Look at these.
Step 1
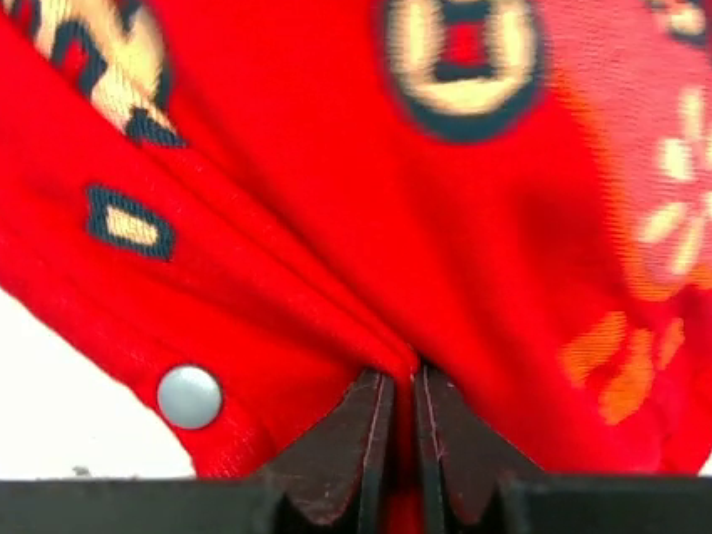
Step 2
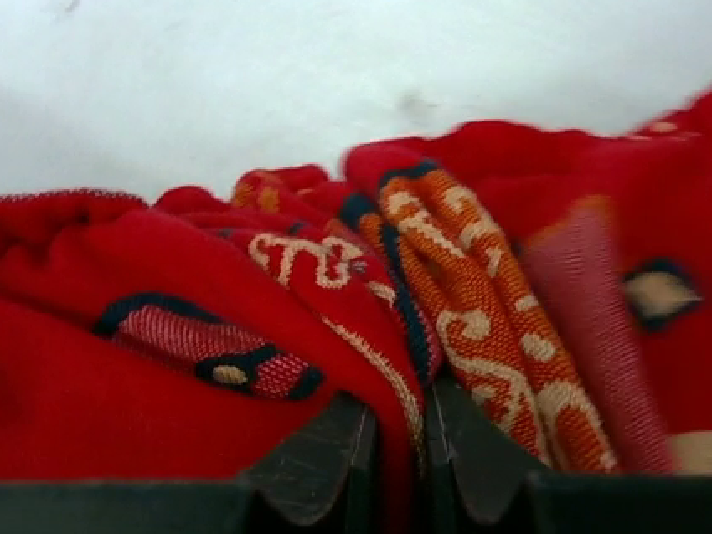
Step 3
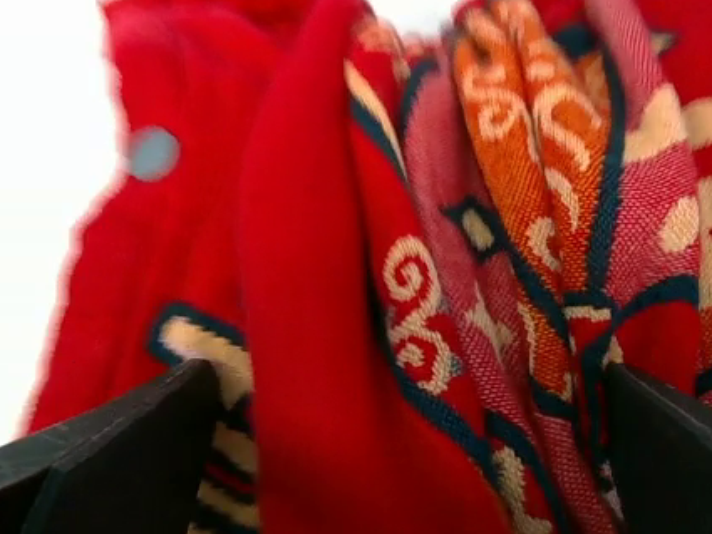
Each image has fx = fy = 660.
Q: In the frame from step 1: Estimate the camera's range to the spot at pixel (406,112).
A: 0.120 meters
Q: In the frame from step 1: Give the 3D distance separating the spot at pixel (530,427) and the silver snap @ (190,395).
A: 0.071 meters
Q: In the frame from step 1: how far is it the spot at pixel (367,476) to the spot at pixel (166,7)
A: 0.096 meters
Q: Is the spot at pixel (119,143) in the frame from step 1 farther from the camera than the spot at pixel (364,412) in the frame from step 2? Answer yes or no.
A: Yes
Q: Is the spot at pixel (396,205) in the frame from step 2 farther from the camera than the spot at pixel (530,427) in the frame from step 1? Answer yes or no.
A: Yes
